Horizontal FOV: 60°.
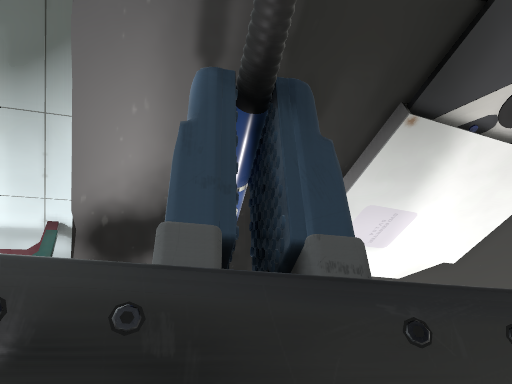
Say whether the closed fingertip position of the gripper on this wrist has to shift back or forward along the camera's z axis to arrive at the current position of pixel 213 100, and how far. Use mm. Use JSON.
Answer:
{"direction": "back", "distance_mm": 26}

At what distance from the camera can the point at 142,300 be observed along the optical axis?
63 mm

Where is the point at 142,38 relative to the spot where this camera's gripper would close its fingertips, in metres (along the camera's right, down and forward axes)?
(-0.038, -0.038, 0.036)

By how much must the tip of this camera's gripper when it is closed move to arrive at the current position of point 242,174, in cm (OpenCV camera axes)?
(0.0, 1.4, 0.4)

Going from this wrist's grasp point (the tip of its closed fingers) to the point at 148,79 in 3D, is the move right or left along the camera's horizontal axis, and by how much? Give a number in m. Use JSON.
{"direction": "left", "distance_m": 0.039}

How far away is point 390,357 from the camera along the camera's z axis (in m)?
0.065

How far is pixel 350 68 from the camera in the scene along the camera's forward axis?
7.62 inches

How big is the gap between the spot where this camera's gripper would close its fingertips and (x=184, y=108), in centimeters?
7.0

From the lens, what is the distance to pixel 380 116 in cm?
21.8

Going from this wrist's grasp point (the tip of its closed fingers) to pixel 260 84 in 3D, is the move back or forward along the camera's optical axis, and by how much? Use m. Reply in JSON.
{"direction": "back", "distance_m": 0.022}

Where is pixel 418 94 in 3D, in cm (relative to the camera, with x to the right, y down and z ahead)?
(7.6, -4.5, 20.8)

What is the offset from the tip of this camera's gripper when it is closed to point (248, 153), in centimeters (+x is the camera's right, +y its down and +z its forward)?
(0.2, 0.8, -0.3)

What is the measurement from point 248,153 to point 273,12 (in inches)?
1.68

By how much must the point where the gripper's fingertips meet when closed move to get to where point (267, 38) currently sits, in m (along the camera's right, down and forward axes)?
(0.006, -0.015, -0.031)

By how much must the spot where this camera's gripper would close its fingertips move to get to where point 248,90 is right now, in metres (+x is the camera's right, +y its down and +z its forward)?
(0.002, -0.006, -0.020)

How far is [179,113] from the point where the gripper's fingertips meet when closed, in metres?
0.072

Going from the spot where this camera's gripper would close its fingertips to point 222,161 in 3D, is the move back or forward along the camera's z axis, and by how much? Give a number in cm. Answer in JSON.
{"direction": "back", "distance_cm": 3.7}

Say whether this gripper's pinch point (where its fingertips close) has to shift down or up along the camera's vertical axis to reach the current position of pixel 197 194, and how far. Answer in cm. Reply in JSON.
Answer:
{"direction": "down", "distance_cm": 2.0}
